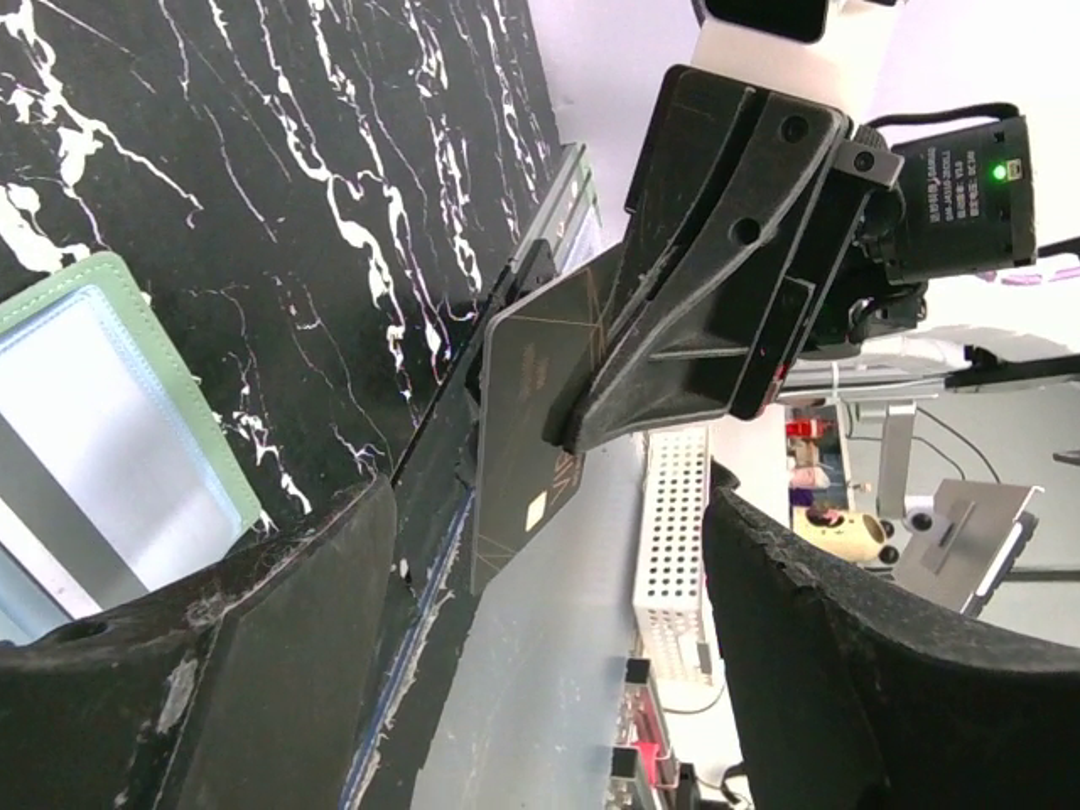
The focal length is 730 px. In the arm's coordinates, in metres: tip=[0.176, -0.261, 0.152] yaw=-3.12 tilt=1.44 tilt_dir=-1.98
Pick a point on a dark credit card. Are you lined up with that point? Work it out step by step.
Dark credit card: at (544, 350)
Spot straight below the gripper: (65, 515)
Offset right in the image: about 0.007 m
Offset up in the image: about 0.034 m
Image right, in the arm's axes = (cos(yaw), sin(yaw)) = (cos(-3.12), sin(-3.12)) = (-1.000, -0.022)
Image up, in the arm's axes = (-sin(yaw), cos(yaw)) = (0.022, -1.000)
Move = offset right * image right + offset up * image up = 0.007 * (-1.000, -0.022) + 0.034 * (0.022, -1.000) = (-0.006, -0.034) m
Target = tip + move = (0.176, -0.261) + (-0.006, -0.034) = (0.170, -0.295) m
Distance to move = sqrt((-0.006)^2 + (-0.034)^2) = 0.035 m
Lined up (within 0.02 m)? 0.035 >= 0.02, so no
